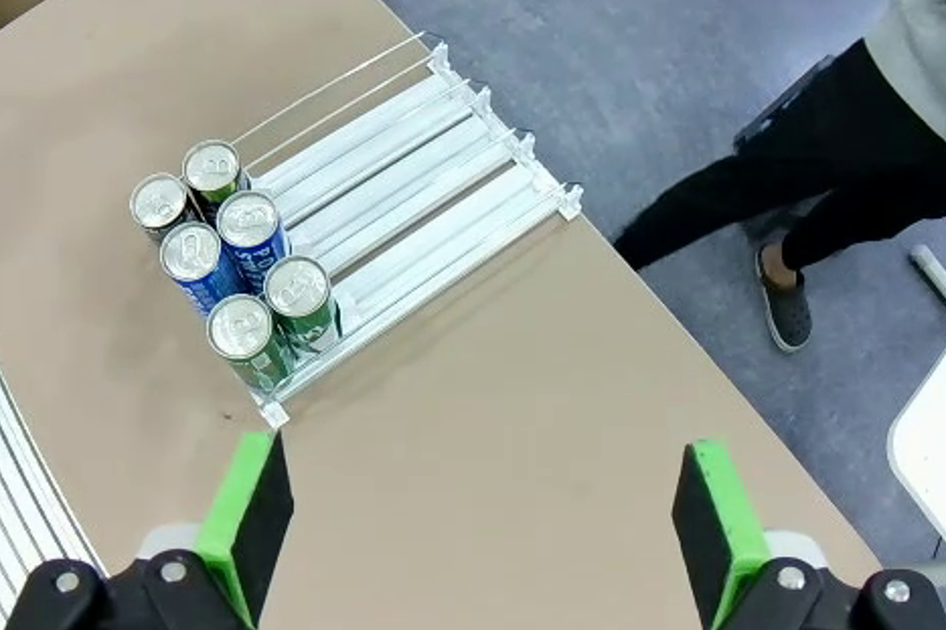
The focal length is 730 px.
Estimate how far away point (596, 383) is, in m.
0.69
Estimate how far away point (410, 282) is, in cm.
70.9
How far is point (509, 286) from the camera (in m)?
0.72
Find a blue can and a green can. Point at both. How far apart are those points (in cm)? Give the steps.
Blue can: at (250, 221), depth ~ 57.3 cm
Green can: at (298, 288), depth ~ 55.5 cm
Offset across the image ~ 7.0 cm
Depth offset = 57.3 - 55.5 = 1.8 cm
Straight-line distance = sqrt(offset across the image**2 + depth offset**2) = sqrt(7.0**2 + 1.8**2) = 7.2 cm
